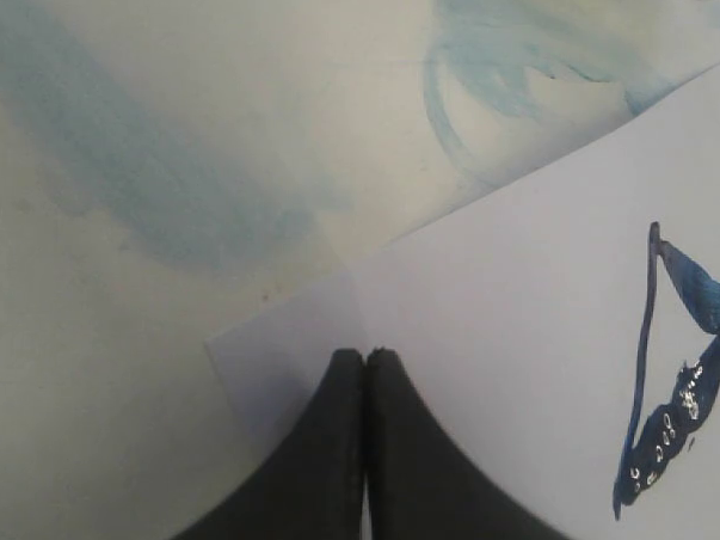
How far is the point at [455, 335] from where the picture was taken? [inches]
Approx. 5.7 inches.
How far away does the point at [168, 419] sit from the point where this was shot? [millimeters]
Approx. 103 millimeters.
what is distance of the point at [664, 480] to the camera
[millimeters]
Approx. 185 millimeters.
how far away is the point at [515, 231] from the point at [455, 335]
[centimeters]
Approx. 3.7 centimeters.
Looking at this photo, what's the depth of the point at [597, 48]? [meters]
Approx. 0.198 meters.
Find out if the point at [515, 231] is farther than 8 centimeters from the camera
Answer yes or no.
Yes.
